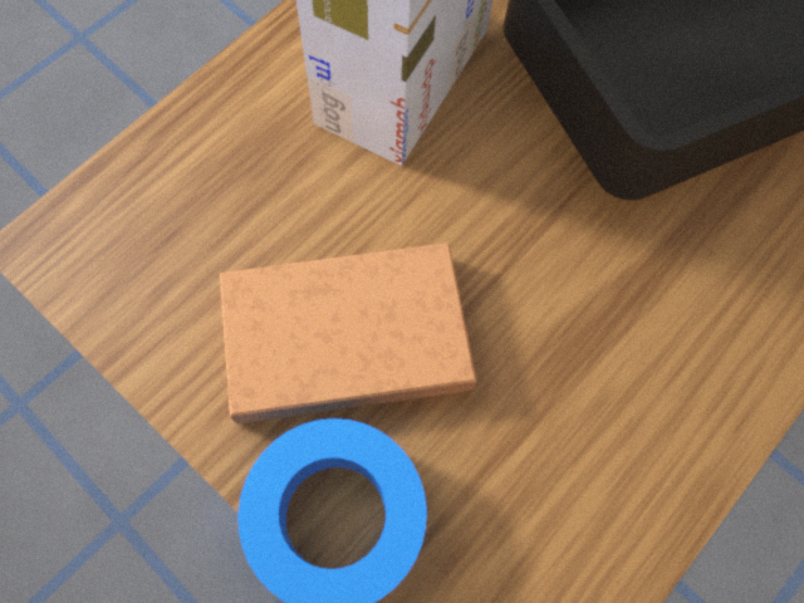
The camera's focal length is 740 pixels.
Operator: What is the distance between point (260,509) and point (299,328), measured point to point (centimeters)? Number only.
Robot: 6.0
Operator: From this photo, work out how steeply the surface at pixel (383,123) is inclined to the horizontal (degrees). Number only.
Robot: 90
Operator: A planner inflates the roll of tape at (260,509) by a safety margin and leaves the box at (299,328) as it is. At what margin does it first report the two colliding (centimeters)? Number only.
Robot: 0.7
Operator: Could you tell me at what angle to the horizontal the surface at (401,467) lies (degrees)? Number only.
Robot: 0
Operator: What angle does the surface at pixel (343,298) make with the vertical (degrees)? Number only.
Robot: 90
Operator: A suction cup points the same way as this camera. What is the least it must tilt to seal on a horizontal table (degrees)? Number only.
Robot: 21
